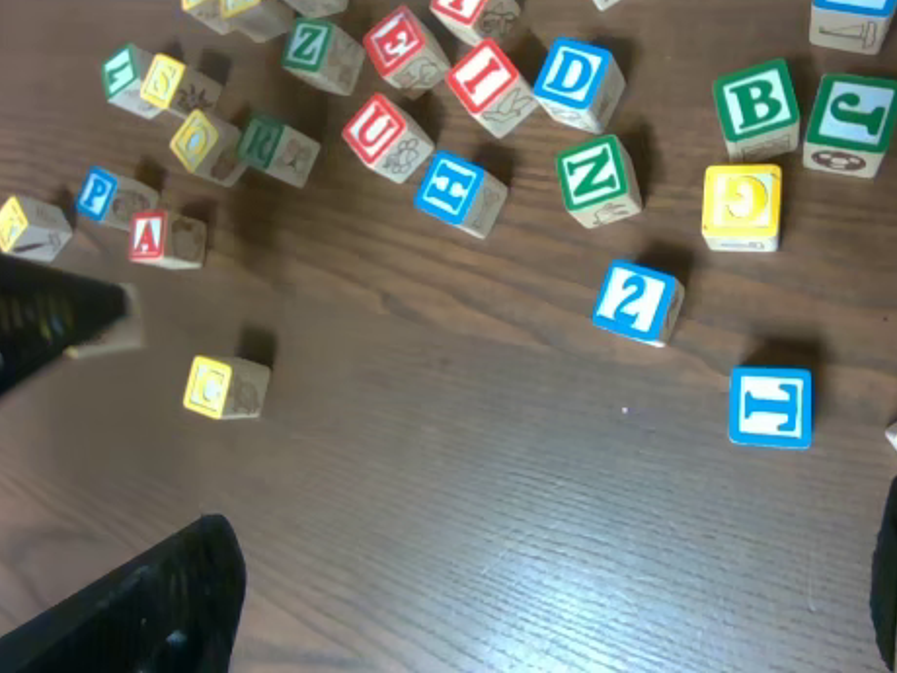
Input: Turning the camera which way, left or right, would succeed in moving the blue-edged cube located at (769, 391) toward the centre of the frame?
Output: right
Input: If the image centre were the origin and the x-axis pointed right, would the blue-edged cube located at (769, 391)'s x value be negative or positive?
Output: positive
